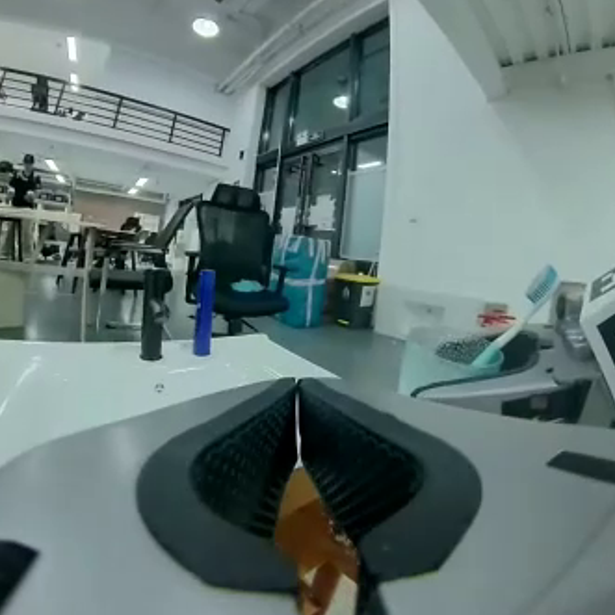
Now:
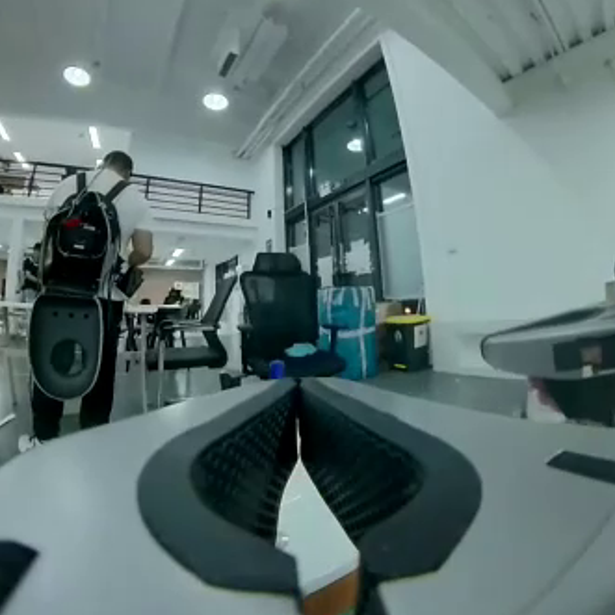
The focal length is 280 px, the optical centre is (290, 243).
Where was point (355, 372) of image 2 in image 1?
[299, 318]
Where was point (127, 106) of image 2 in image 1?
[112, 19]
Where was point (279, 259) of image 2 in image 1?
[239, 193]
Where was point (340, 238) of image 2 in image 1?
[308, 191]
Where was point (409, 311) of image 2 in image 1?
[361, 272]
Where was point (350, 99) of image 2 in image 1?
[346, 52]
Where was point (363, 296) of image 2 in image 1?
[319, 248]
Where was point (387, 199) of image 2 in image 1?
[361, 160]
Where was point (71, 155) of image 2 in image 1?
[44, 64]
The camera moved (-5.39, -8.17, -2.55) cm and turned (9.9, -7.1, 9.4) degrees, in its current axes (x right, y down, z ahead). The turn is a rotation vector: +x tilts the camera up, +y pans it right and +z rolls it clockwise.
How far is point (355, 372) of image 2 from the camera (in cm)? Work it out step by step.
Match in image 1: (299, 318)
Lens distortion: too large to triangulate
Depth by eye ≈ 238.6 cm
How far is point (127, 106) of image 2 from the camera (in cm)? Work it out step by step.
Match in image 1: (112, 19)
Lens distortion: too large to triangulate
Depth by eye ≈ 535.6 cm
